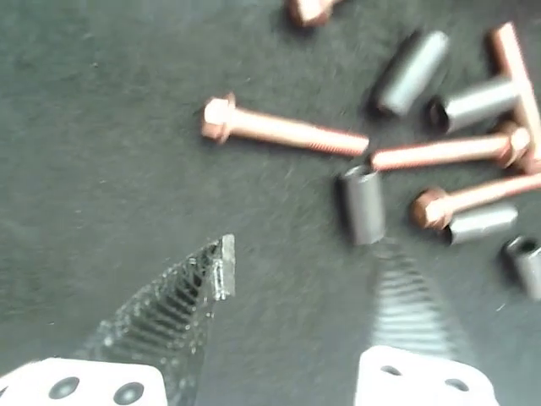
What depth would a depth sensor at the camera report for the spot at pixel <528, 53>?
about 16.6 centimeters
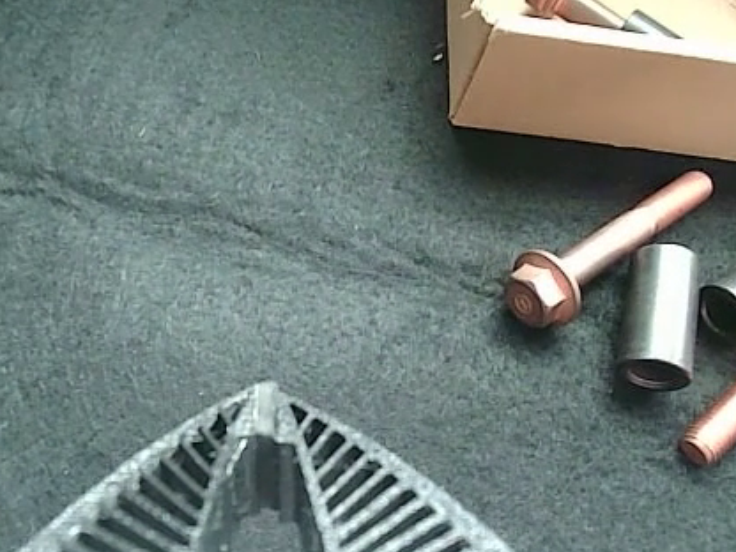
What depth would a depth sensor at the camera report for the spot at pixel <69, 391>?
about 18.2 centimeters
